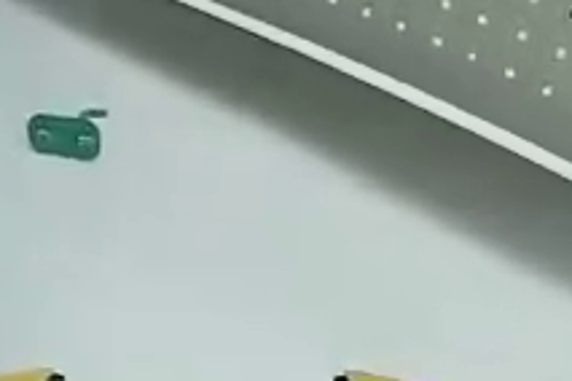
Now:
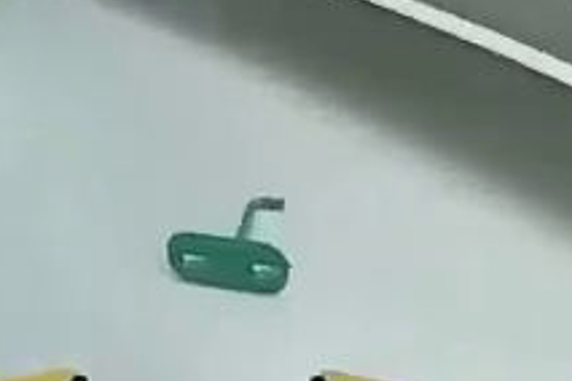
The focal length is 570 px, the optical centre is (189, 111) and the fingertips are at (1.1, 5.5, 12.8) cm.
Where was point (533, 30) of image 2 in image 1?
[341, 42]
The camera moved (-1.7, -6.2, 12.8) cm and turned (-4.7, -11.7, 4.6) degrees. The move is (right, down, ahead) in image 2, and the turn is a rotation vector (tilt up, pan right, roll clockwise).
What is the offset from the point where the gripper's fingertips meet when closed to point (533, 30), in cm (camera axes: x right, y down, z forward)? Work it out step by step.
Same point in image 1: (341, 42)
Lens distortion: too large to triangulate
Depth by eye ≈ 24.2 cm
Right of the camera ≈ 16.9 cm
Down from the camera ≈ -4.0 cm
From the fingertips = (right, down, depth) - fingertips = (16.9, -4.0, 24.2) - (1.1, 5.5, 12.8) = (15.8, -9.5, 11.4) cm
Between the fingers? no
